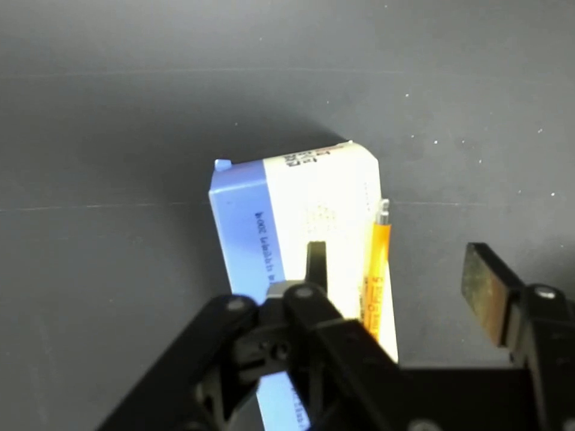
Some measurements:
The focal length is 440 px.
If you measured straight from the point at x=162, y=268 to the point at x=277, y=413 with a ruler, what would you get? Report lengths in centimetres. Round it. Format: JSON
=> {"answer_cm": 10}
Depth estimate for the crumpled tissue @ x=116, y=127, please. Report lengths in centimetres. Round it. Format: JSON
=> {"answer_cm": null}
